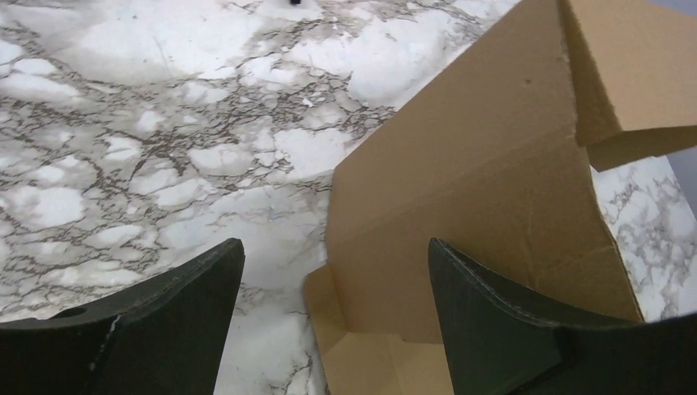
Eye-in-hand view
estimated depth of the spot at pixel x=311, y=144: 27 cm
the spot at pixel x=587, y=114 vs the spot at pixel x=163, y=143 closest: The spot at pixel x=587, y=114
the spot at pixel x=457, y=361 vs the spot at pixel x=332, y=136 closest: The spot at pixel x=457, y=361
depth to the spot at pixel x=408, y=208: 18 cm
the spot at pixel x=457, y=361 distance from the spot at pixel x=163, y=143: 20 cm
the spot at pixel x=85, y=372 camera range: 6 cm
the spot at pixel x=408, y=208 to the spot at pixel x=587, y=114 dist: 8 cm
